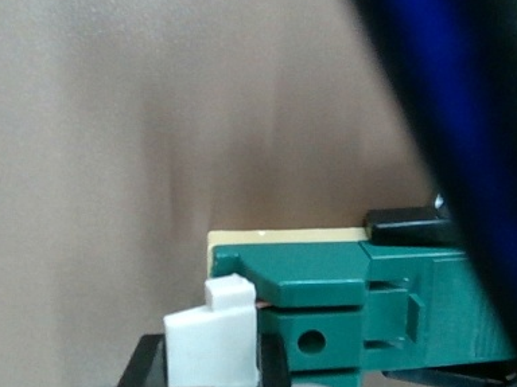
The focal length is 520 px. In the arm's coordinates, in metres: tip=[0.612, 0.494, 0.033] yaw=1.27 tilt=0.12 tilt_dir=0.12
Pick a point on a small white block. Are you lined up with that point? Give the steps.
Small white block: at (212, 343)
Spot straight below the gripper: (212, 367)
Error right in the image ≈ 0.000 m
Error up in the image ≈ 0.013 m
Image right, in the arm's axes = (cos(yaw), sin(yaw)) = (cos(1.27), sin(1.27)) = (0.296, 0.955)
Image up, in the arm's axes = (-sin(yaw), cos(yaw)) = (-0.955, 0.296)
Move = error right * image right + error up * image up = 0.000 * (0.296, 0.955) + 0.013 * (-0.955, 0.296) = (-0.012, 0.004) m
New position = tip + move = (0.612, 0.494) + (-0.012, 0.004) = (0.600, 0.498) m
Length of the move = sqrt((-0.012)^2 + 0.004^2) = 0.013 m
Lined up (within 0.02 m)? 0.013 < 0.02, so yes
